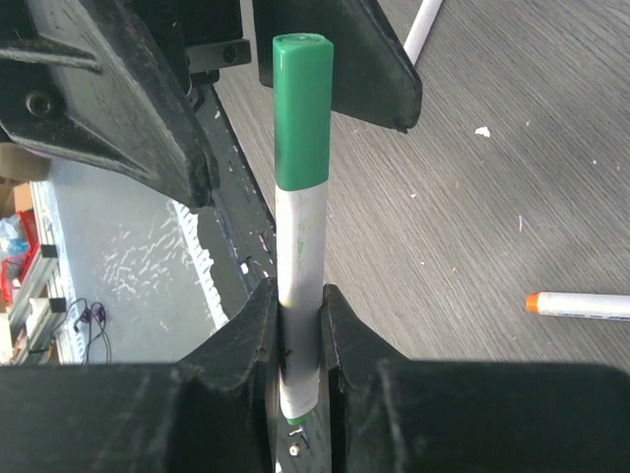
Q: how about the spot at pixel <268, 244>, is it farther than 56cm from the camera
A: No.
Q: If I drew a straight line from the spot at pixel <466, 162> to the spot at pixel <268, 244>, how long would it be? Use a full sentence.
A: From the spot at pixel <466, 162> to the spot at pixel <268, 244> it is 20.0cm.
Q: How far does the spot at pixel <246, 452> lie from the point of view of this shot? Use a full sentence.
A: The estimated depth of the spot at pixel <246, 452> from the camera is 6.1cm.
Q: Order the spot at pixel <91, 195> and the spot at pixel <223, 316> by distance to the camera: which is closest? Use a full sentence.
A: Measured from the camera, the closer of the spot at pixel <91, 195> and the spot at pixel <223, 316> is the spot at pixel <223, 316>.
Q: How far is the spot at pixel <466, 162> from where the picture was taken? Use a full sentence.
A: The spot at pixel <466, 162> has a depth from the camera of 28.7cm.
